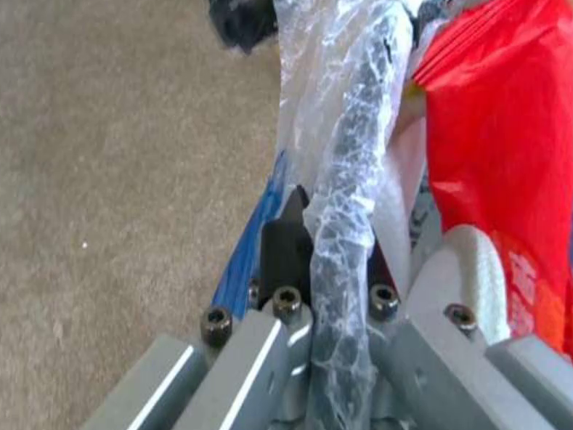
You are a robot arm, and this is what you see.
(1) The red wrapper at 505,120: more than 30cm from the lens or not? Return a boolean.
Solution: false
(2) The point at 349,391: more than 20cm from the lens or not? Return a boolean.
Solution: false
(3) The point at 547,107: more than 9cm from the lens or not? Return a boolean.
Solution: true
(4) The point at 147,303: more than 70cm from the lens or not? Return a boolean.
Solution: false
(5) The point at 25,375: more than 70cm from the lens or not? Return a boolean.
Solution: false
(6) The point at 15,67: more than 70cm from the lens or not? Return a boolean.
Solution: false
